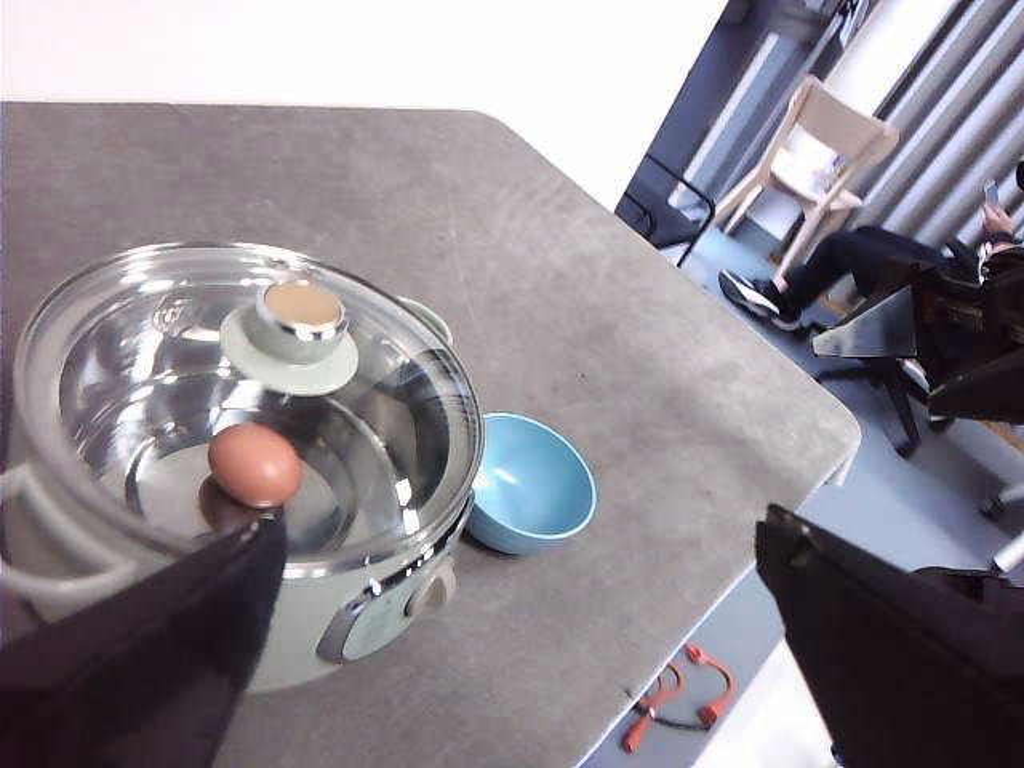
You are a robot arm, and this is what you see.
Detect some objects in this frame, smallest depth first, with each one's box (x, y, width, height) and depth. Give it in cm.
black office chair: [813, 254, 211, 204], 38.6 cm
white electric cooking pot: [0, 245, 482, 446], 40.8 cm
brown egg: [208, 422, 93, 87], 41.6 cm
blue bowl: [467, 413, 130, 141], 58.7 cm

